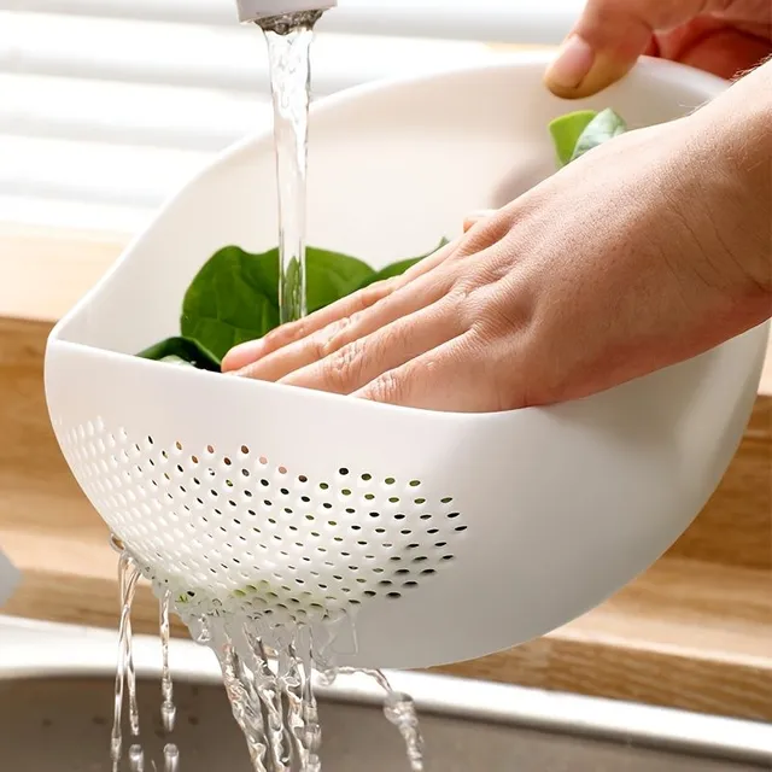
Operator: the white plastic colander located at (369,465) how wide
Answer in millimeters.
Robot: 225
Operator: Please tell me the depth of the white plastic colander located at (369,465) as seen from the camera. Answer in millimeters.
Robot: 566
